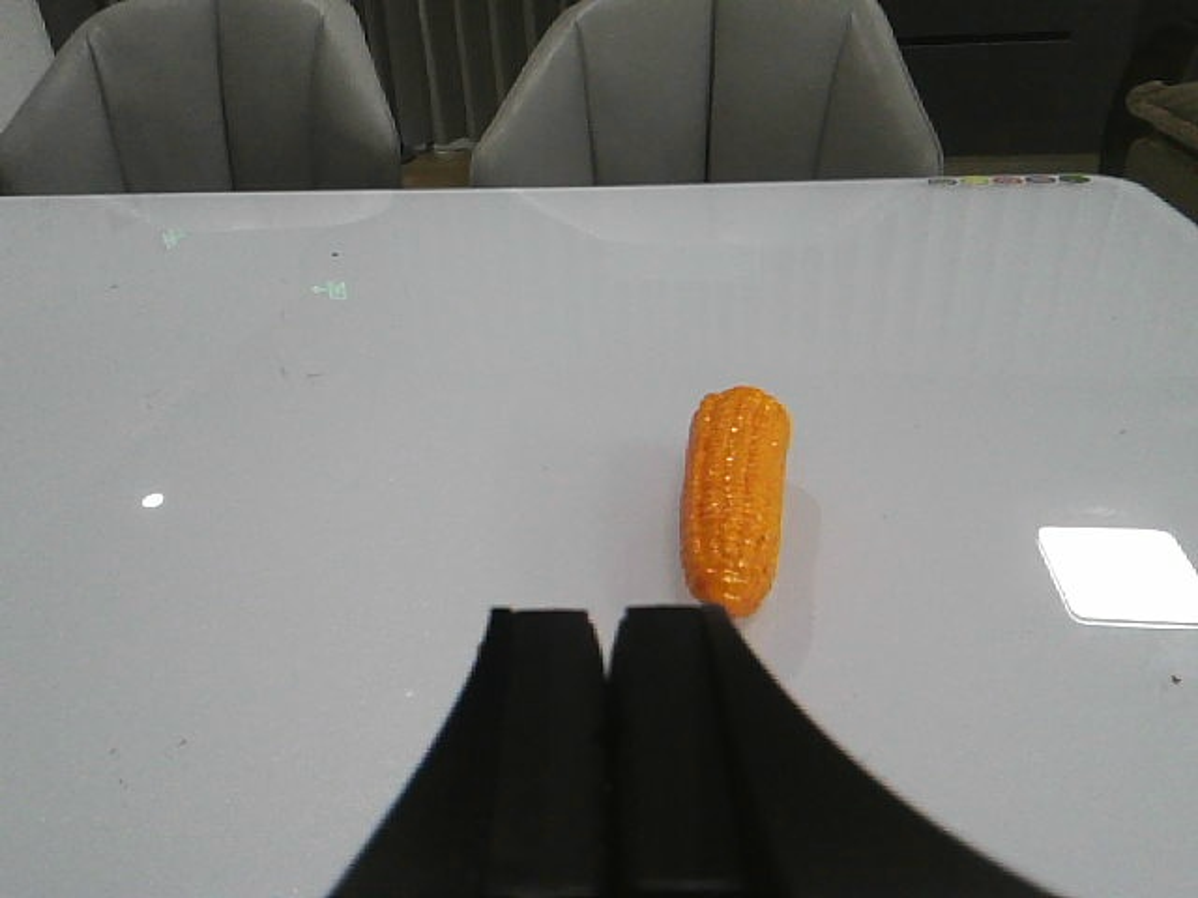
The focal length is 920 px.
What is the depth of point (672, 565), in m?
0.39
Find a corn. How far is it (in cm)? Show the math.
Position in the image: (734, 481)
Edges: (684, 495), (781, 504)
Size in the image = √((781 - 684)² + (504 - 495)²) = 97 px
Real size ≈ 3.9 cm
Distance from the camera = focal length × real size / size in the image = 920 × 3.9 / 97 = 37.0 cm
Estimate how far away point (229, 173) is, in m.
1.21
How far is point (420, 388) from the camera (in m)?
0.54
